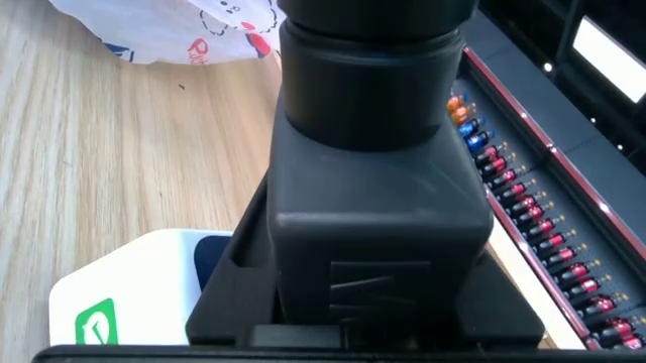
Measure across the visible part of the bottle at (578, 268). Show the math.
Physical span ~ 20.1 cm
Endpoints: (555, 279), (598, 261)
Span in pixels = sqrt((598 - 555)**2 + (279 - 261)**2) = 47 px
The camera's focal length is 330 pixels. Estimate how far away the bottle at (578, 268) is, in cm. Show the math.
Depth = focal length * physical span / span in pixels = 330 * 20.1 / 47 = 141.1 cm
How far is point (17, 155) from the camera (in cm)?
13.8
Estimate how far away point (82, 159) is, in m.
0.16
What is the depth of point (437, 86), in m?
0.06
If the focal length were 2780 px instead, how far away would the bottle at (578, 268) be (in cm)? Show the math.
Depth = focal length * physical span / span in pixels = 2780 * 20.1 / 47 = 1188.9 cm
